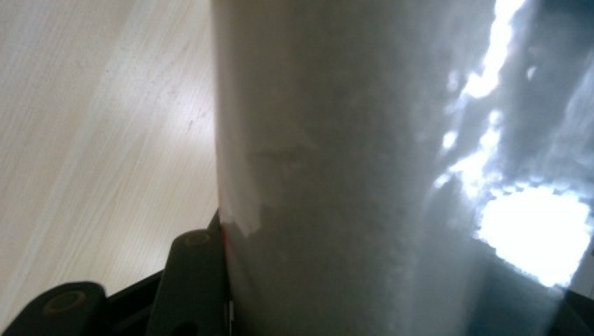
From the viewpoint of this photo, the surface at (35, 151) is 16.5 cm away.
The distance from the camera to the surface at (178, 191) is 35.5 cm.
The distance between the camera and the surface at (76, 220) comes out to 21.3 cm.
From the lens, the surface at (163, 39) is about 23.3 cm away.
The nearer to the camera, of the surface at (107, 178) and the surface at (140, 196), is the surface at (107, 178).
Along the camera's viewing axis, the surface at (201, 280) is 6.1 cm out.
